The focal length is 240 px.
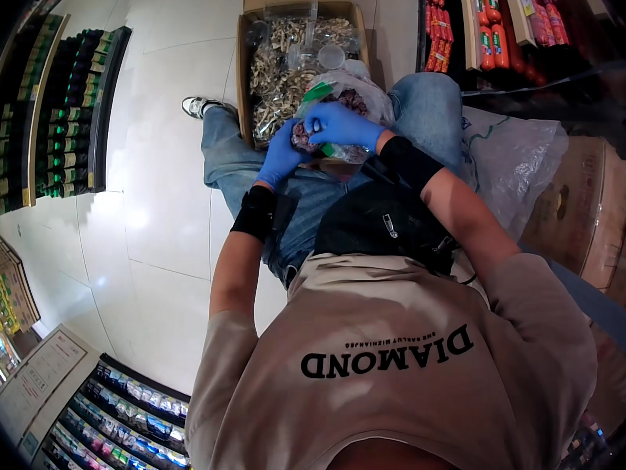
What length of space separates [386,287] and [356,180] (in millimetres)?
241

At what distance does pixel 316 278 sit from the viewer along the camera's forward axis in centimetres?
37.8

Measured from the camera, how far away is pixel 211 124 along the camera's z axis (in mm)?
713

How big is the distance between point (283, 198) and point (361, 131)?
204 millimetres

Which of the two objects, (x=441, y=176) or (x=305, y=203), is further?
(x=305, y=203)

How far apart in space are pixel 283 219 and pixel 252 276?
127 mm

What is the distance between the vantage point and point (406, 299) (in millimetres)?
289

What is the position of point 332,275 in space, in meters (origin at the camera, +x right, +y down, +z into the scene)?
(0.029, 0.061, 0.363)

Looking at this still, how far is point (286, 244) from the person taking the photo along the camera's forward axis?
482 millimetres

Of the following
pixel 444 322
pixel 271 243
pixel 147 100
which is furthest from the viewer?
pixel 147 100

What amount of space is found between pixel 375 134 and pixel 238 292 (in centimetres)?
35.3

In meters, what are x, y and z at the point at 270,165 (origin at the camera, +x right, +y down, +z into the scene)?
(-0.090, -0.146, 0.491)

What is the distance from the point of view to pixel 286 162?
0.497 m

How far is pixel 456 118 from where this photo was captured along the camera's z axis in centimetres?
40.8

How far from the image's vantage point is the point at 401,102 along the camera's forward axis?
487mm

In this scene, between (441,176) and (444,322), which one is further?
(441,176)

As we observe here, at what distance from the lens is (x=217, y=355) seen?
26.3cm

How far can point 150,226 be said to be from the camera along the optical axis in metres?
1.143

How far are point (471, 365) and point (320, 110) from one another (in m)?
0.476

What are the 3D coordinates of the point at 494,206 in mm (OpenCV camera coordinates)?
(331, -52, 351)

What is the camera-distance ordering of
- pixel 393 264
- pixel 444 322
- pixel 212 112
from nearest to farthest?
pixel 444 322, pixel 393 264, pixel 212 112

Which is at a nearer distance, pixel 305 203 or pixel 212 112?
pixel 305 203

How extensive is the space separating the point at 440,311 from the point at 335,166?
0.794 meters
